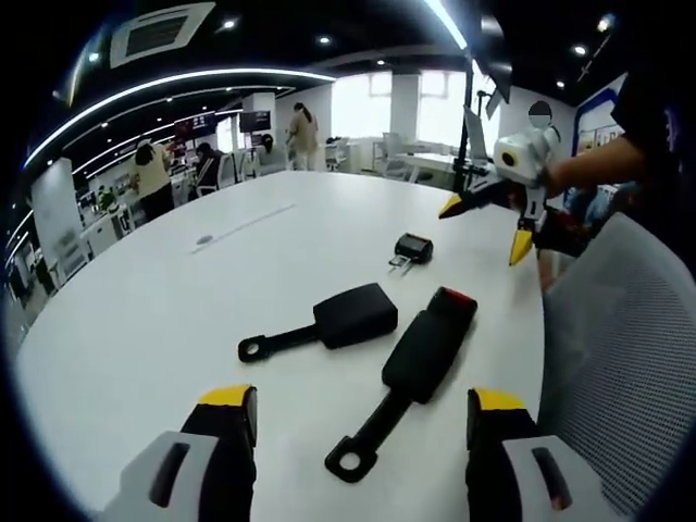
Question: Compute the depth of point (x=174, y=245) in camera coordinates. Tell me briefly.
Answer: The depth is 16 inches.

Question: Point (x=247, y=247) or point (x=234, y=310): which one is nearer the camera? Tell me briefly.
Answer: Should be point (x=234, y=310).

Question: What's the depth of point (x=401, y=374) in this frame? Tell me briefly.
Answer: 6 inches or so.

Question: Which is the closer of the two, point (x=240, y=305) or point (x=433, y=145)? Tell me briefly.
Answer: That would be point (x=240, y=305).

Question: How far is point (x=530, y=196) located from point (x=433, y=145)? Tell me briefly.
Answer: roughly 137 inches

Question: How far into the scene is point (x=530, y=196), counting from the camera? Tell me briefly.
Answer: Somewhere near 9 inches.

